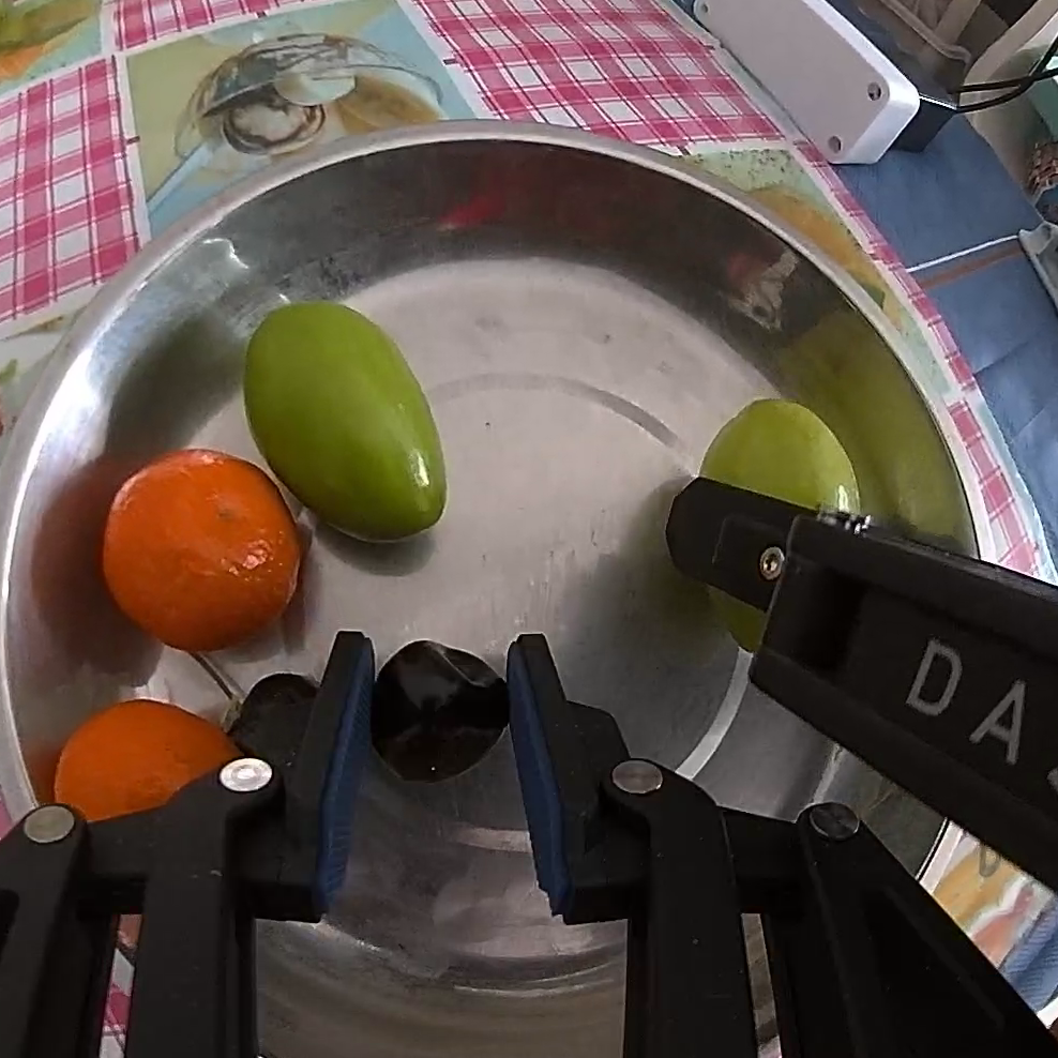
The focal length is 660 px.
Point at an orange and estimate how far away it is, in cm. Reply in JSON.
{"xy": [203, 553], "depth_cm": 11.5}
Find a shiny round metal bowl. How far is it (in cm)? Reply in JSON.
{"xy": [584, 305], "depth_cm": 17.5}
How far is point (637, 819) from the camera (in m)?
0.070
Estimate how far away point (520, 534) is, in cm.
15.5
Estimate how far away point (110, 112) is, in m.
0.196
